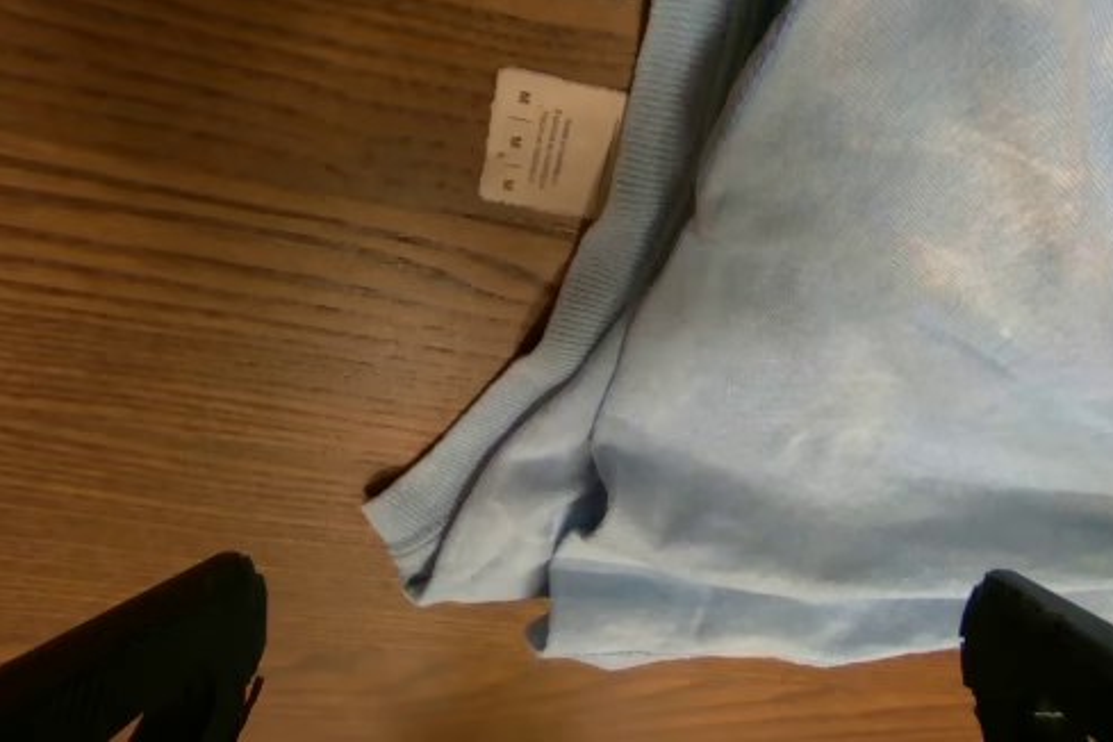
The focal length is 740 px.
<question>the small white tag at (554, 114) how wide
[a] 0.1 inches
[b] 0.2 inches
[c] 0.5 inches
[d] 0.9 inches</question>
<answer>d</answer>
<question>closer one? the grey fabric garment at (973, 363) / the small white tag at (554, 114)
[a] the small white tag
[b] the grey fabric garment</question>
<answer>a</answer>
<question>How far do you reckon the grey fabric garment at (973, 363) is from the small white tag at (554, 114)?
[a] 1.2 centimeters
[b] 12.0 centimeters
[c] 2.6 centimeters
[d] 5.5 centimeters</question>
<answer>b</answer>
